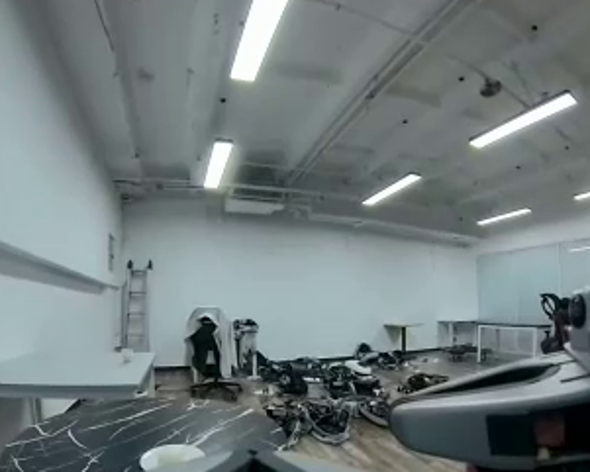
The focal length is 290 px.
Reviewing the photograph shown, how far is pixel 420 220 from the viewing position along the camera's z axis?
21.074 ft

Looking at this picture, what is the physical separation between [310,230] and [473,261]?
4547mm

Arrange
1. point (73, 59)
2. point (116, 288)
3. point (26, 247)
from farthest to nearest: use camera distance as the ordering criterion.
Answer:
1. point (116, 288)
2. point (73, 59)
3. point (26, 247)

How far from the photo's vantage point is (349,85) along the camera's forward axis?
3.289m

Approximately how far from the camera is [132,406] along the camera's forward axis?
0.845m

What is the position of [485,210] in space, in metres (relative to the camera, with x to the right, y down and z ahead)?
(4.516, -0.768, 6.760)

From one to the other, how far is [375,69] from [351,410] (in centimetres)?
342.6

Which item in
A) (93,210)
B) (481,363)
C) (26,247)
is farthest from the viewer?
(481,363)

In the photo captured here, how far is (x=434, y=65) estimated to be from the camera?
3.100 metres

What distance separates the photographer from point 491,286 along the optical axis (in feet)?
20.890

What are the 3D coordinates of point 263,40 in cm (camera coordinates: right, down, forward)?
(-17.3, -132.5, 190.3)

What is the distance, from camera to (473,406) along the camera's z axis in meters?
0.113

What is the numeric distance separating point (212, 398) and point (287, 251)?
3223 mm

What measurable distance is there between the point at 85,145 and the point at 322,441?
373.6 centimetres

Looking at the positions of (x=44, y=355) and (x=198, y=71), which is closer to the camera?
(x=44, y=355)

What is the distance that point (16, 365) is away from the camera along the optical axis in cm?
117.0

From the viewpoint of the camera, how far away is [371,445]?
194.7 centimetres

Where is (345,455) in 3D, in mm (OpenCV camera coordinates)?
(429, 1576, 1788)

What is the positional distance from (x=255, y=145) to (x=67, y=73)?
8.548 feet

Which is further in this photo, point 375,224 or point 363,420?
point 375,224

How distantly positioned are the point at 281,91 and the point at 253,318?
359.6 centimetres

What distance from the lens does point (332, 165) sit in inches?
207.72

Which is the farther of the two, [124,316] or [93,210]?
[124,316]
